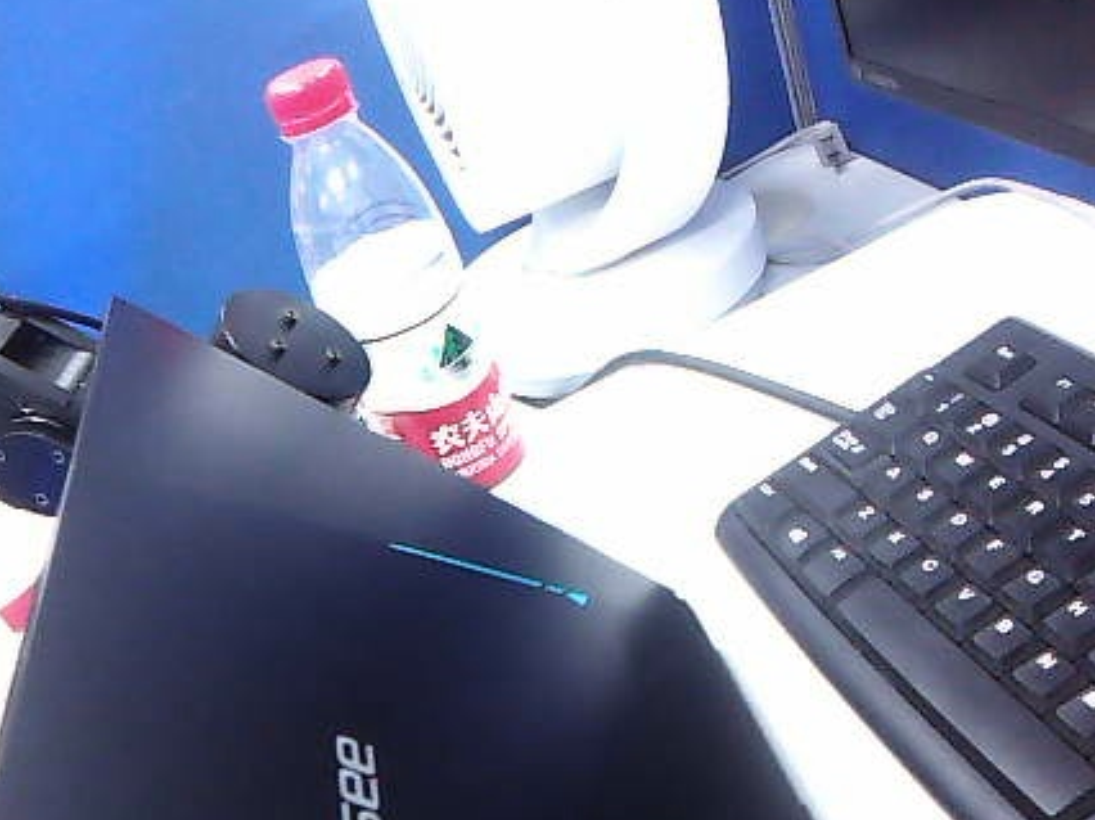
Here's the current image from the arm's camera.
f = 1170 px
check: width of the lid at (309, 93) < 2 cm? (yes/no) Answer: no
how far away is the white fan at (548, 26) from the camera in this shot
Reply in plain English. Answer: From where the picture was taken, the white fan at (548, 26) is about 60.6 cm away.
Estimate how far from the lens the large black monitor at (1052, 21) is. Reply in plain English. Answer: From the look of it, the large black monitor at (1052, 21) is 33.6 cm from the camera.
